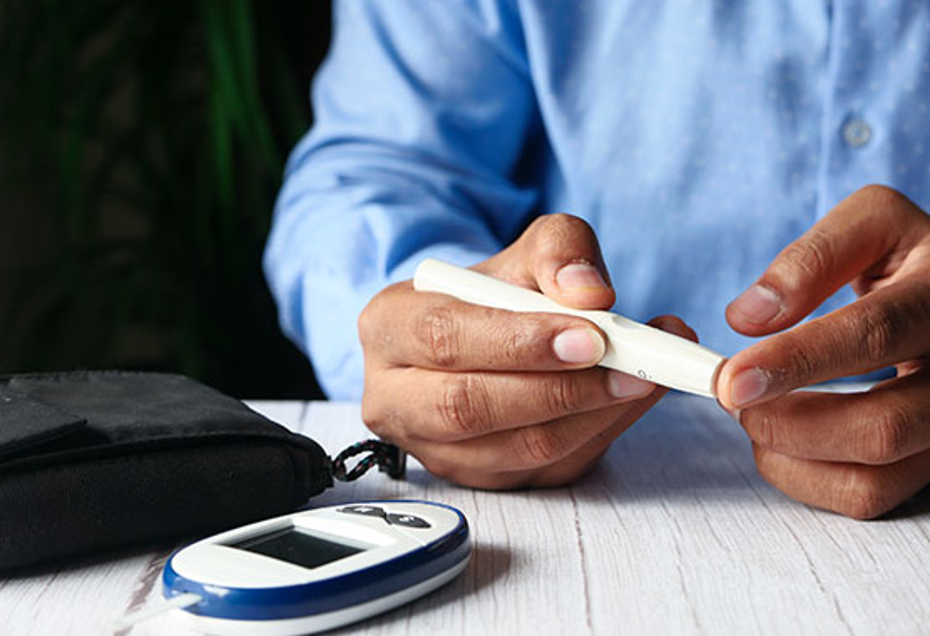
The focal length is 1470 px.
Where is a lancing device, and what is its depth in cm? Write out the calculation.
Pixel: (618, 328)
Opposite edges: (417, 268), (715, 375)
Span in the image = √((715 - 417)² + (375 - 268)²) = 317 px
True span ≈ 9.6 cm
Distance from the camera = focal length · true span / span in the image = 1470 · 9.6 / 317 = 44.5 cm
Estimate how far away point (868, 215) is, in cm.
50.2
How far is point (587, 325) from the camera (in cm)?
44.7
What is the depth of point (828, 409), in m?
0.461
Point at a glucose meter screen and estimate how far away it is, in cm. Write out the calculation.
Pixel: (298, 548)
Opposite edges: (233, 544), (363, 551)
Span in the image = √((363 - 233)² + (551 - 544)²) = 130 px
True span ≈ 3.6 cm
Distance from the camera = focal length · true span / span in the image = 1470 · 3.6 / 130 = 40.7 cm
